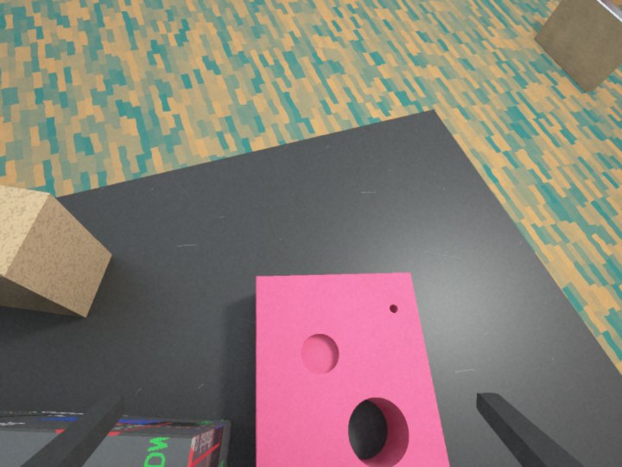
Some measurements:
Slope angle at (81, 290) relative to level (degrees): 90°
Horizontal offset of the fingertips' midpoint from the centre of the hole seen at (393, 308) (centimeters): 9.1 cm
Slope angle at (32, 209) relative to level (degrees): 1°
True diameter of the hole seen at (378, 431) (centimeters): 3.5 cm
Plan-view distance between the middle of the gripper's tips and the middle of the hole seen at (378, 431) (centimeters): 5.6 cm
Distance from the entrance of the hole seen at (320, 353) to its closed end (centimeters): 0.6 cm
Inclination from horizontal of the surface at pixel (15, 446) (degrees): 0°
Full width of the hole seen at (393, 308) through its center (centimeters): 0.6 cm
